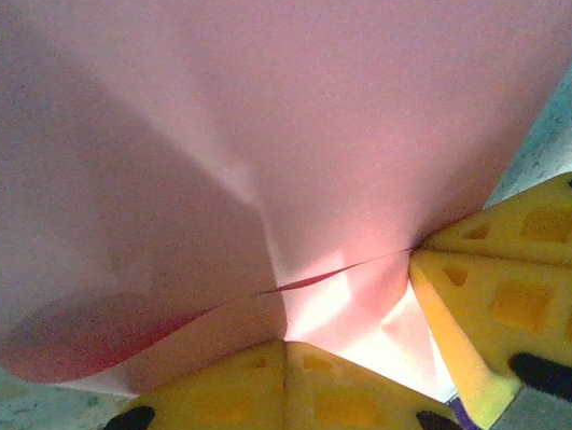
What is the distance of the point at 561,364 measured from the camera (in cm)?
6.8

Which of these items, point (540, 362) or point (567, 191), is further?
point (567, 191)

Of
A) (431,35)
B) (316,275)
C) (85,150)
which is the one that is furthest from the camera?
(316,275)

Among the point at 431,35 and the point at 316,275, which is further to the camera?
the point at 316,275

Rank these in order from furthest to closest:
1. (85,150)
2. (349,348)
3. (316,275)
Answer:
(349,348), (316,275), (85,150)

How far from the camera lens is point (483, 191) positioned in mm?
107

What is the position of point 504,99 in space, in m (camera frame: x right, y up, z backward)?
(0.046, 0.024, -0.088)

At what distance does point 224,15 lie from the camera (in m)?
0.045

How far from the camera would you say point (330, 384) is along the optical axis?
7.2cm

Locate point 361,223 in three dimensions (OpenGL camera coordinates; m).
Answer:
(0.015, -0.002, -0.084)

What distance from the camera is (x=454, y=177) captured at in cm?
9.5

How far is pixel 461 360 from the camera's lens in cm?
8.6

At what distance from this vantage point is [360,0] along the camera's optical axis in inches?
2.11

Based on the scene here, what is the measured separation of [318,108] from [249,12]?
0.018 metres

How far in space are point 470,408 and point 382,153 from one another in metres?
0.060

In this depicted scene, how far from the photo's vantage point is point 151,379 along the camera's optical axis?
7.1cm

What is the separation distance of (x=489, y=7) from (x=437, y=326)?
6.5 centimetres

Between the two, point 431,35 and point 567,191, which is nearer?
point 431,35

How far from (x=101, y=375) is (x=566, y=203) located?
0.097 m

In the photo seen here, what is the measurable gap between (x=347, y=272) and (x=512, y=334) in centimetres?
3.3

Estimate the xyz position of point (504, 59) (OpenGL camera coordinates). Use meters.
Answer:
(0.042, 0.030, -0.080)

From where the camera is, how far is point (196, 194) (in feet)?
0.186

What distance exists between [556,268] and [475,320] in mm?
19
